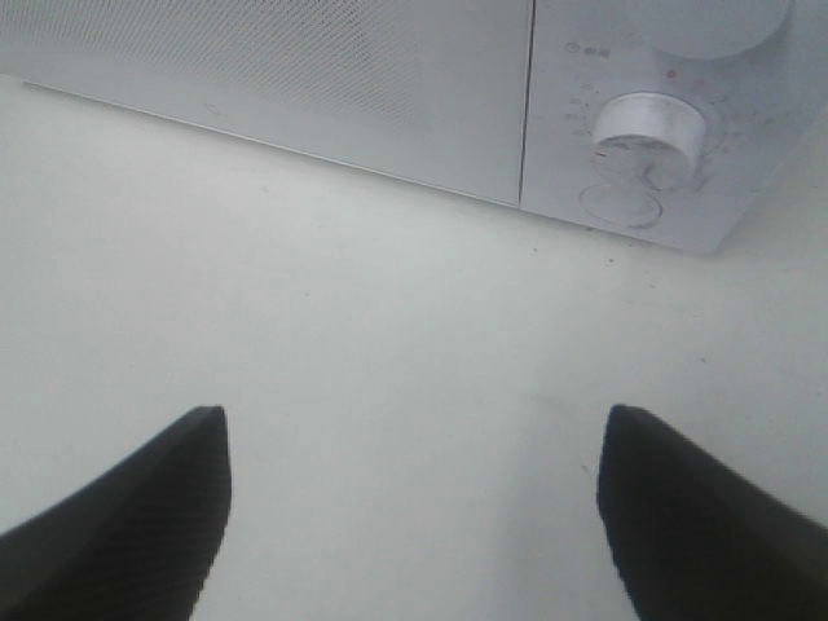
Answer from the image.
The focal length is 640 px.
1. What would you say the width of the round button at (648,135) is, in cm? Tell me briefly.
To fit around the round button at (648,135), the fingers should spread 3.7 cm.
